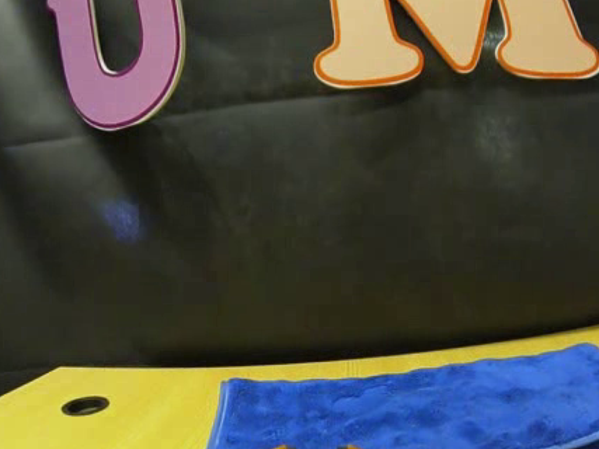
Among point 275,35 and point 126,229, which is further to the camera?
point 126,229

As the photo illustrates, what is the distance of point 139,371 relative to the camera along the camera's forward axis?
0.528m

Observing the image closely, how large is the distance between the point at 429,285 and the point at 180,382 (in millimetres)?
313

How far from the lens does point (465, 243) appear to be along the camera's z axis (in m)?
0.468

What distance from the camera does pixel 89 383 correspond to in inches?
18.97

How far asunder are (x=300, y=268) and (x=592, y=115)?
402 mm

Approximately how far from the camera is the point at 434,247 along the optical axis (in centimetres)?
47.4

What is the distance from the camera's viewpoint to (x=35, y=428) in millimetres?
338

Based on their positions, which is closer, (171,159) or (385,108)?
(385,108)

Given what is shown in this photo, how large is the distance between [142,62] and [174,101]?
67mm

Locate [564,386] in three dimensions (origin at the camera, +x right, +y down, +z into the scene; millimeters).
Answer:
(182, 123, 250)

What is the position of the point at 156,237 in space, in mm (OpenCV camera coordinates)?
(-173, 16, 522)

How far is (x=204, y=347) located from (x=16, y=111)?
46.0cm

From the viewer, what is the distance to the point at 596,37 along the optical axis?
420mm

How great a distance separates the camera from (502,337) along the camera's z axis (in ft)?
1.567

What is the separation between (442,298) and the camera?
481 mm
